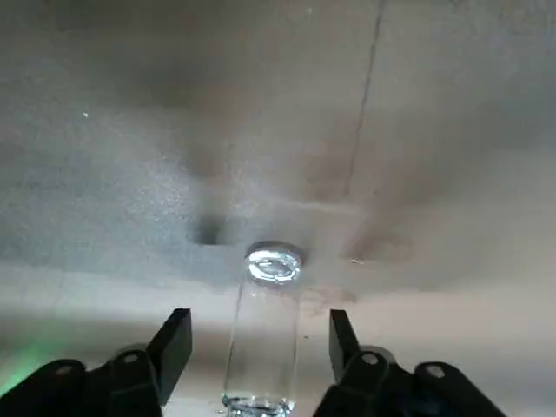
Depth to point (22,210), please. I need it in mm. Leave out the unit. 143
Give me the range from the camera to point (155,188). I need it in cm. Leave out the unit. 12.6
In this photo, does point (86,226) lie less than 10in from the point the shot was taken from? Yes.
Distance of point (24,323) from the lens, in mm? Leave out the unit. 245
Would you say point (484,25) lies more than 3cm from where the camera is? Yes.
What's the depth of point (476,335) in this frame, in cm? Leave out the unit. 20.0
